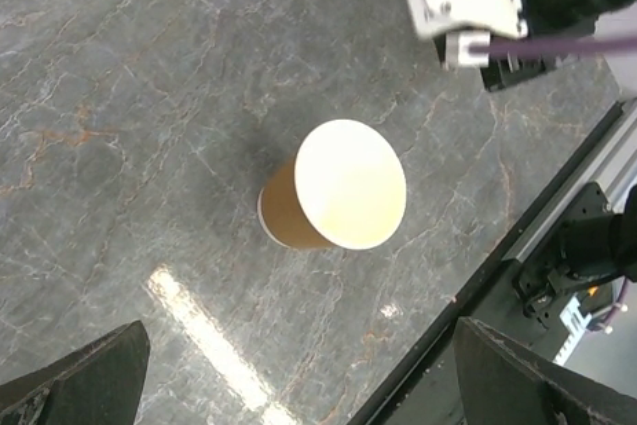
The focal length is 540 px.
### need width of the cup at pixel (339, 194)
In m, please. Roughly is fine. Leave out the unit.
0.10

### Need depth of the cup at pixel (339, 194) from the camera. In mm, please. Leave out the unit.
355

